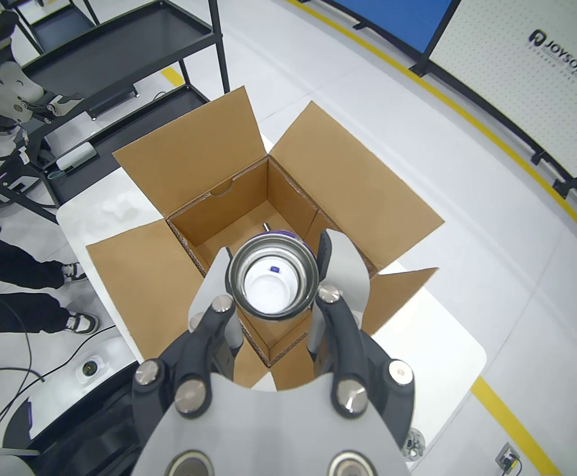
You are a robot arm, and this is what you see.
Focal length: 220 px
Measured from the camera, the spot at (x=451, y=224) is 1287 mm away.
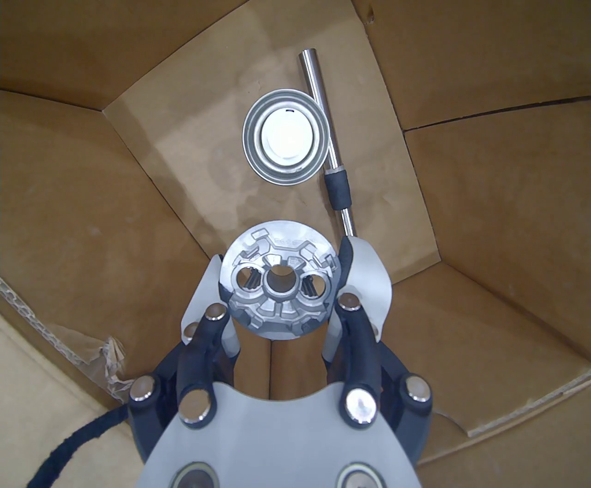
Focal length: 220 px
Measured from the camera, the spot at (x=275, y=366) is 253 mm away.
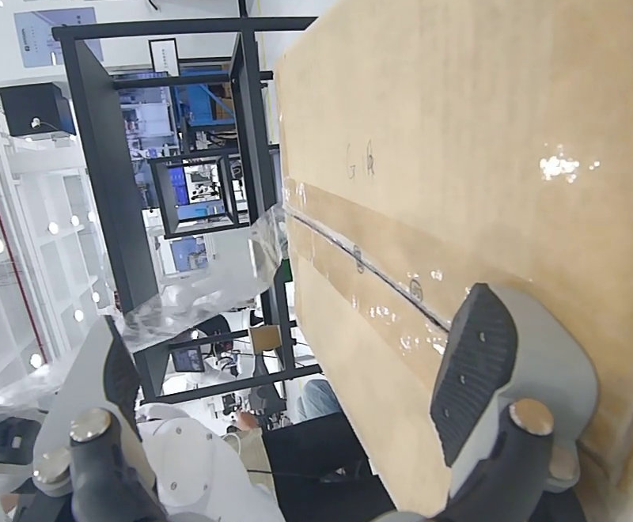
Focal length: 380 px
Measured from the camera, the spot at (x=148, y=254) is 1043 mm away.
